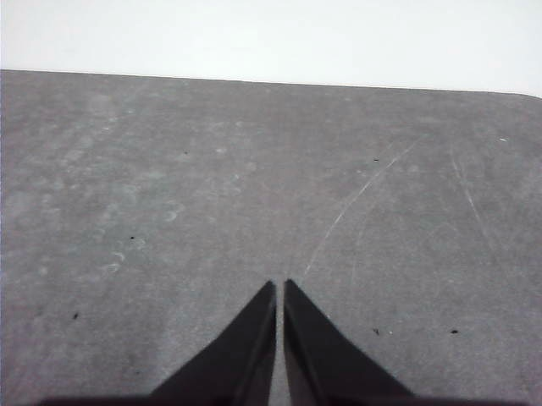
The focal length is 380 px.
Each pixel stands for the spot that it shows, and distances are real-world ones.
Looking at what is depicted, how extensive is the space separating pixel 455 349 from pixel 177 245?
0.707ft

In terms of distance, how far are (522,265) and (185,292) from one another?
275 millimetres

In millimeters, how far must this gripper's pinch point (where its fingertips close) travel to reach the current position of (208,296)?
160

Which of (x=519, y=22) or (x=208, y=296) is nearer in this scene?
(x=208, y=296)

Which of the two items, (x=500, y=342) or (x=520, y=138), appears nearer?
(x=500, y=342)

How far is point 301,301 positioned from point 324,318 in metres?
0.011

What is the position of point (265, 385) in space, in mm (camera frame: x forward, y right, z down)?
(98, -3, 47)

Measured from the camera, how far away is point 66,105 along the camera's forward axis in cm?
54.7

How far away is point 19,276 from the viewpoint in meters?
0.273

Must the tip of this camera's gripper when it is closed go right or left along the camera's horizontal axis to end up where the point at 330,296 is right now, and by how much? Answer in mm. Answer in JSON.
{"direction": "right", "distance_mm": 38}

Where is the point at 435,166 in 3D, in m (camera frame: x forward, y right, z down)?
(0.464, 0.191, -0.043)

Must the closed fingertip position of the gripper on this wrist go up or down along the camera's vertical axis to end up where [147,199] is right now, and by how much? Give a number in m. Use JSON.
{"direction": "up", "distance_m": 0.032}

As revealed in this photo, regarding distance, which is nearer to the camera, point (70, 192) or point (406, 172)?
point (70, 192)

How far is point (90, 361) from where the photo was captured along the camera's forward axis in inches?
8.80

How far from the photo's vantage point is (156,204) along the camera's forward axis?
1.179 ft

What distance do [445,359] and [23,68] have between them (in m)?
0.771

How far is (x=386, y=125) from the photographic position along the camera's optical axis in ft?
1.851

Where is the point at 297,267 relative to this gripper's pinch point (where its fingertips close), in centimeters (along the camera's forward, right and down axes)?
(17.8, 1.5, 2.2)

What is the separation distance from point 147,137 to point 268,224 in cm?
22.7

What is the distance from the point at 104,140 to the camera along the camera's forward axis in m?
0.461

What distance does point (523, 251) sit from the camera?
33.6 centimetres

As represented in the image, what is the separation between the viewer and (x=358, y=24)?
25.12 inches

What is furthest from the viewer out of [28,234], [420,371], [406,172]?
[406,172]

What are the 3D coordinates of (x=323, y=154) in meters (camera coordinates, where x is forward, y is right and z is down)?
(0.472, 0.056, -0.059)

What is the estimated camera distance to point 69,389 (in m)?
0.209

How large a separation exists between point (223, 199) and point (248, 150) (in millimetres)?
113

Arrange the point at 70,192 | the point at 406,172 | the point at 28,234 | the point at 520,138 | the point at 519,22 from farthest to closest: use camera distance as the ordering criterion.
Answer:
the point at 519,22 → the point at 520,138 → the point at 406,172 → the point at 70,192 → the point at 28,234
